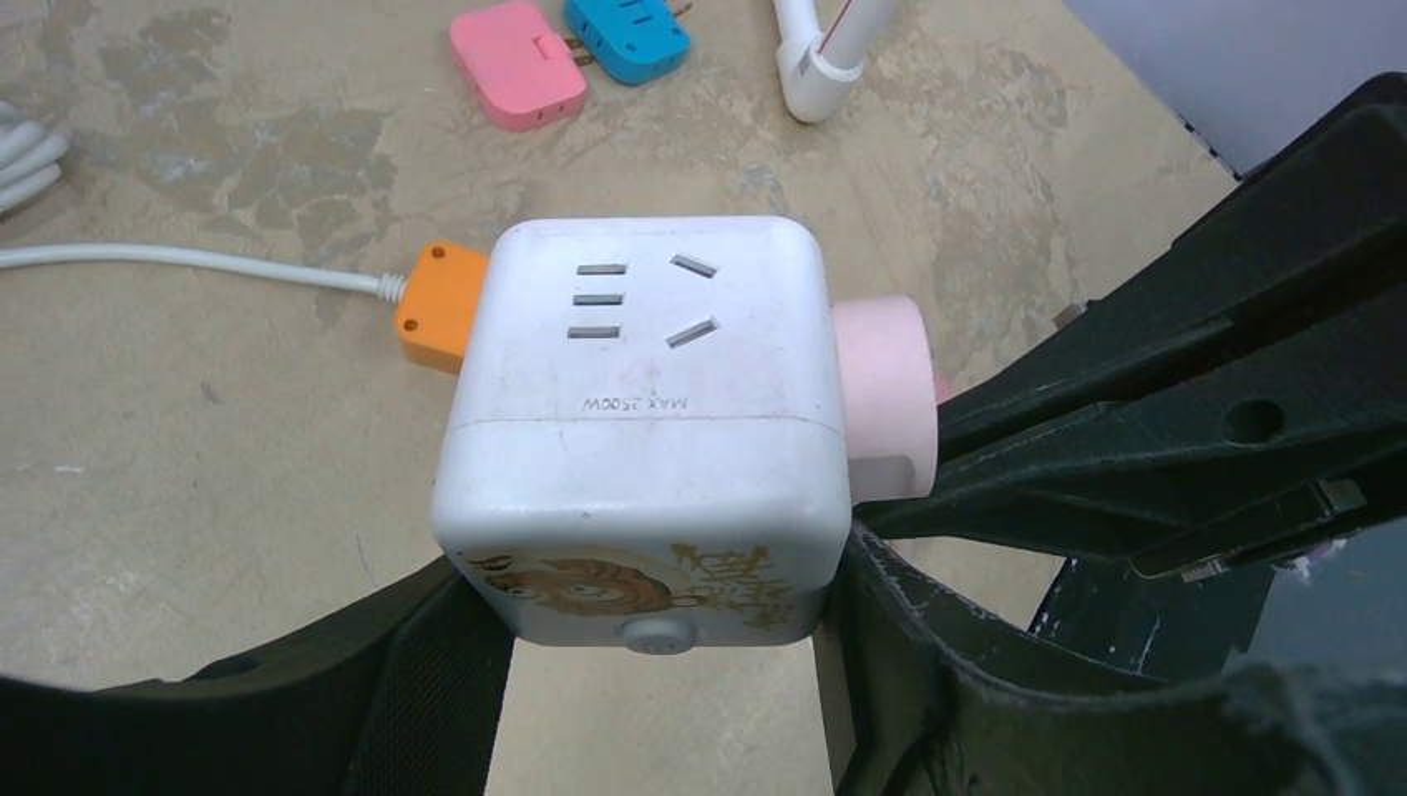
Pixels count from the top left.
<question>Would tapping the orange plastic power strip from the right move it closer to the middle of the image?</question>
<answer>No.</answer>
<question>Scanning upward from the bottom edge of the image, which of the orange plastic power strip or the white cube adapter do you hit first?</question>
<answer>The white cube adapter.</answer>
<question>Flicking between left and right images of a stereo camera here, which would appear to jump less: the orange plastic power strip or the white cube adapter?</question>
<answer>The orange plastic power strip.</answer>
